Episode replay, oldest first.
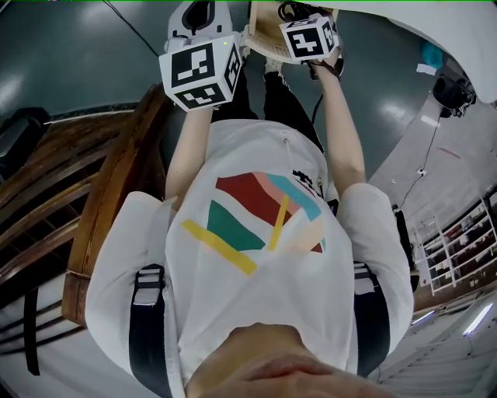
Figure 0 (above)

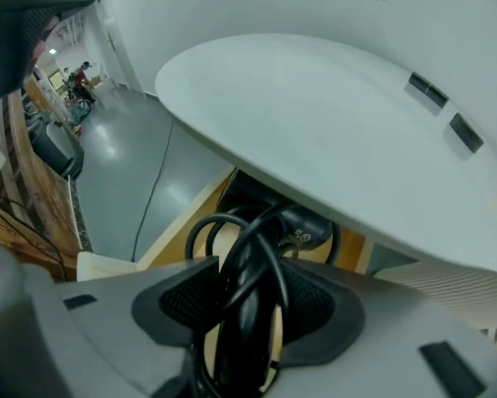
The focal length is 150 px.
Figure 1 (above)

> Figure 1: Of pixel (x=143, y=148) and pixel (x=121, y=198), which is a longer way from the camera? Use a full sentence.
Between pixel (x=143, y=148) and pixel (x=121, y=198), the greater distance from the camera belongs to pixel (x=143, y=148).
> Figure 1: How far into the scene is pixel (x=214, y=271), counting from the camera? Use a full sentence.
The range from the camera to pixel (x=214, y=271) is 9.8 cm.
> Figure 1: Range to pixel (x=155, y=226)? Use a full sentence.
Pixel (x=155, y=226) has a depth from the camera of 87.0 cm.
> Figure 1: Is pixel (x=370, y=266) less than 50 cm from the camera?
No
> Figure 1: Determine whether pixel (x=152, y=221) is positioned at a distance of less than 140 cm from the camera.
Yes
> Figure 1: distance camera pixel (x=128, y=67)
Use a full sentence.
Pixel (x=128, y=67) sits 115.7 cm from the camera.
